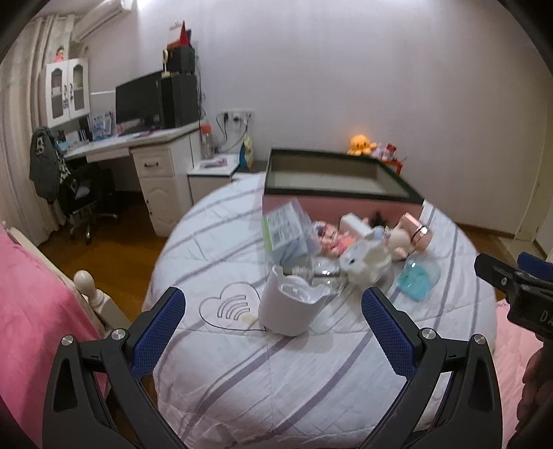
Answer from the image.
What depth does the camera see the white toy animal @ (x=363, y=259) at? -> Around 19.0cm.
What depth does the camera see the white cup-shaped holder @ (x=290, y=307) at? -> Around 16.3cm.
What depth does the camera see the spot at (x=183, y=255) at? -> Around 26.0cm.
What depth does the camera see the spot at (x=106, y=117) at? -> Around 140.5cm.
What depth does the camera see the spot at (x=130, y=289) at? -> Around 100.6cm.
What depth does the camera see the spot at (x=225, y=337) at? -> Around 17.3cm.
